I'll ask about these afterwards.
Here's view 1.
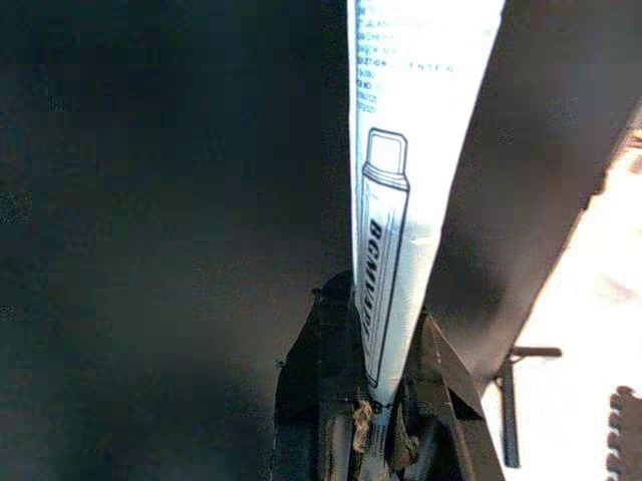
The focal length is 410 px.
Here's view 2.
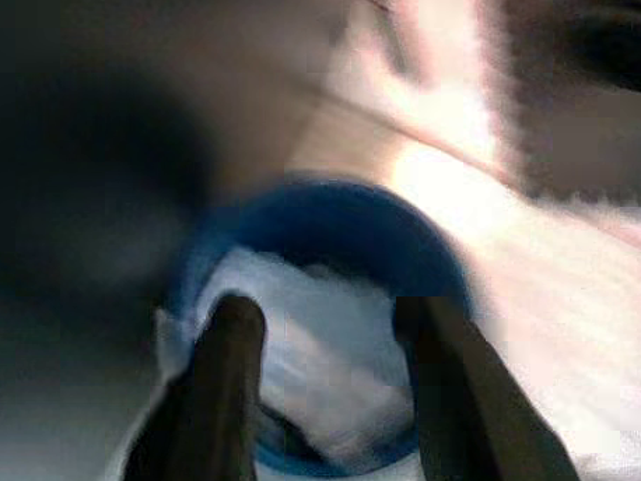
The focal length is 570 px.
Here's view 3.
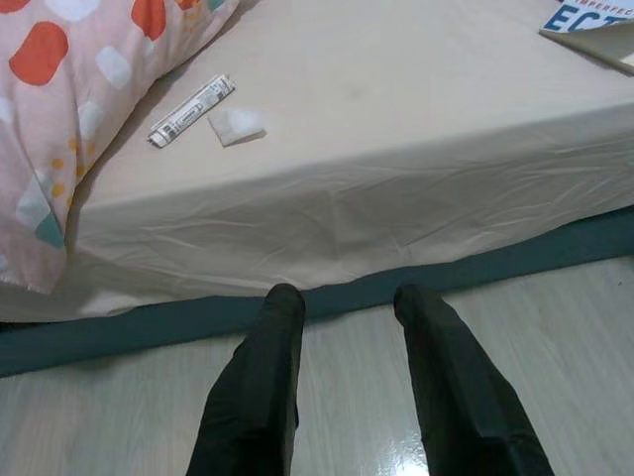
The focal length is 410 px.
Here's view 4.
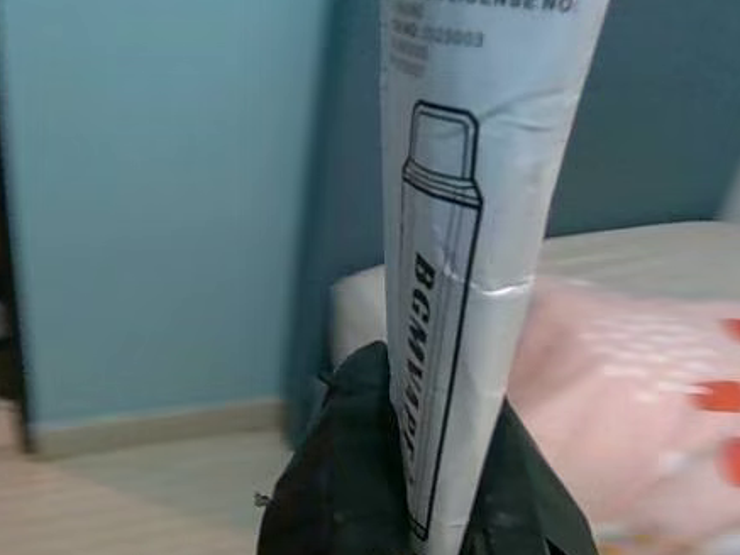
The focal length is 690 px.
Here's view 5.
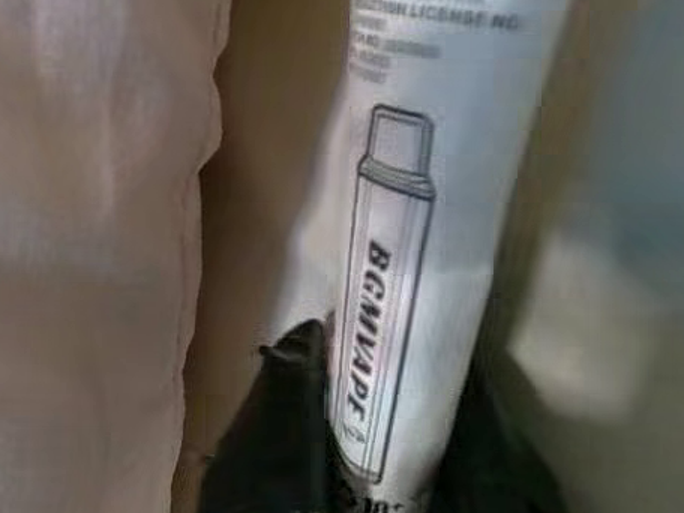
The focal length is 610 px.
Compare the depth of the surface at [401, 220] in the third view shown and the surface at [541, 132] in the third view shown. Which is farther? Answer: the surface at [401, 220] in the third view shown
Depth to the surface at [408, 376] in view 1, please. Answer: 2.8 in
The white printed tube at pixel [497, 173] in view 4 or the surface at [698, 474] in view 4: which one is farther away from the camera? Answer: the surface at [698, 474] in view 4
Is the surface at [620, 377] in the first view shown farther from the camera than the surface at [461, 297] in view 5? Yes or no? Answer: yes
